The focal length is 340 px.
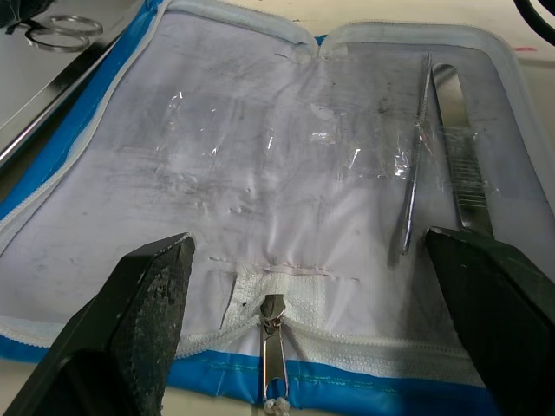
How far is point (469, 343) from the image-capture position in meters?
0.075

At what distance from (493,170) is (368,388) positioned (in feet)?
0.278

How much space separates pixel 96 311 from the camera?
0.060 meters

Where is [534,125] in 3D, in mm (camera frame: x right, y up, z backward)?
(97, 31, -129)

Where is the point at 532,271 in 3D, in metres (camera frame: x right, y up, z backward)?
(0.049, -0.013, -0.065)

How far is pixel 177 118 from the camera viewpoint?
5.60 inches

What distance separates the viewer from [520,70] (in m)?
0.147

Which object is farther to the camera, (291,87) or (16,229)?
(291,87)

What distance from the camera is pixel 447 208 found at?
108 millimetres

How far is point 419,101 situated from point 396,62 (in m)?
0.030

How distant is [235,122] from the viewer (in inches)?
5.46

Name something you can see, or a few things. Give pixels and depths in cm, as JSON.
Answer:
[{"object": "zipper", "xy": [272, 315], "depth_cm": 9.1}]

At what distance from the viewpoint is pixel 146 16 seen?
186 millimetres

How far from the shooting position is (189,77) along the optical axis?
15.9 cm

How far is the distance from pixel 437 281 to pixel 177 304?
0.229ft

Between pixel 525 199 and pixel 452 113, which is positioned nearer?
pixel 525 199

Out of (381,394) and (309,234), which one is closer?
(381,394)

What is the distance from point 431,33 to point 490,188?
0.092 meters
